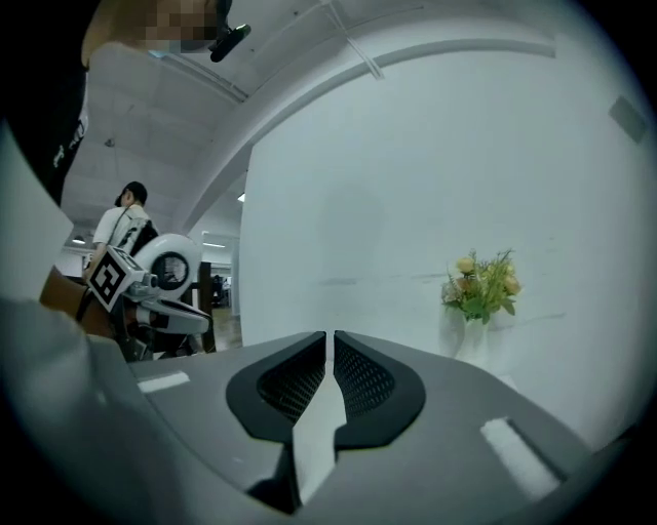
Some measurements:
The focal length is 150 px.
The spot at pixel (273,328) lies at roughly 69.0cm from the camera.
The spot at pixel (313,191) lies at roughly 62.5cm from the camera.
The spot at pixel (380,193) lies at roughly 46.7cm from the camera.
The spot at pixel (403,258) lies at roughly 41.1cm from the camera.
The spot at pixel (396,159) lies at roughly 44.4cm from the camera.
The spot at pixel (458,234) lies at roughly 33.6cm from the camera.
